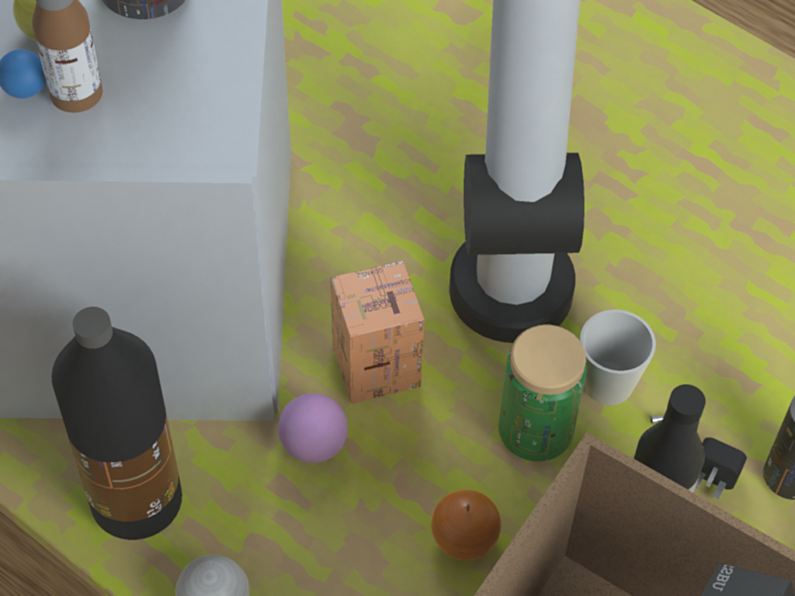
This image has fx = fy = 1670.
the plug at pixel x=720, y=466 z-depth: 1.58 m.
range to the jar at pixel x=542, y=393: 1.51 m.
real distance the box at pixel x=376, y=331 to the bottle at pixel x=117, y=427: 0.28 m.
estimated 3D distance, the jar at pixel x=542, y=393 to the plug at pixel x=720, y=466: 0.20 m.
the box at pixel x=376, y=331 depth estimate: 1.56 m.
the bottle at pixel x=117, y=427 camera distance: 1.39 m.
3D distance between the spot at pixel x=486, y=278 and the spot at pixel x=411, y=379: 0.13 m.
